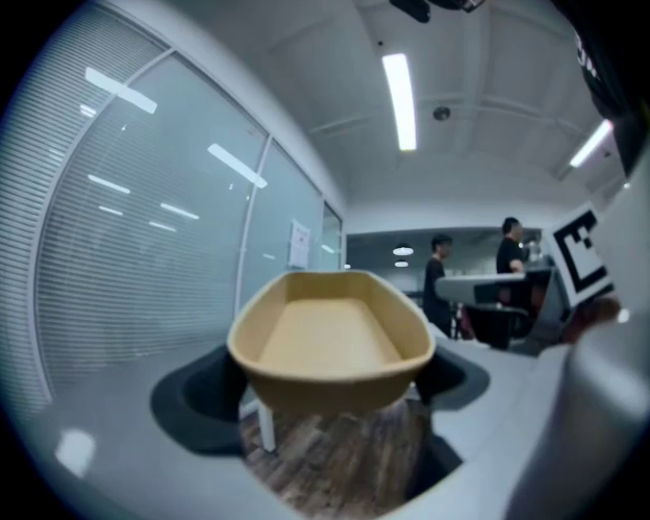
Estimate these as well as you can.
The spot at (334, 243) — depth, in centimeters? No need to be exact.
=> 257
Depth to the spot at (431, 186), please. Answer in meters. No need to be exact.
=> 2.39
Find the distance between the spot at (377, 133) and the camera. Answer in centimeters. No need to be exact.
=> 215
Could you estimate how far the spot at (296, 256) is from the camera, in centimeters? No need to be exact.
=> 156
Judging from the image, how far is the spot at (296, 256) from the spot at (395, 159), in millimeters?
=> 2738
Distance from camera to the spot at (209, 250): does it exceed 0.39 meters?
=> Yes.
